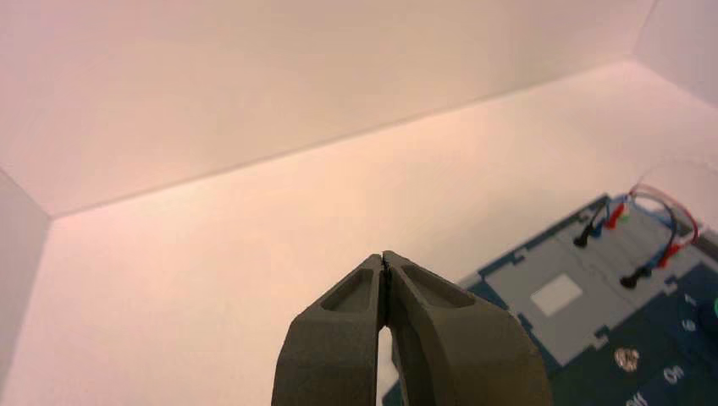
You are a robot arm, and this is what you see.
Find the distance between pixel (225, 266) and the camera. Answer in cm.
Around 48.8 centimeters.

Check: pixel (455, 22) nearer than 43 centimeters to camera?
No.

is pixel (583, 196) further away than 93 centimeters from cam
No.

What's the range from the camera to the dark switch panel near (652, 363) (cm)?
Around 30.6 centimeters.

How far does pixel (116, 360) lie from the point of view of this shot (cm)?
Around 41.8 centimeters.

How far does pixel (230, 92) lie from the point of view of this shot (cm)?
Around 52.1 centimeters.

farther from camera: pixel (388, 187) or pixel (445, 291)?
Pixel (388, 187).

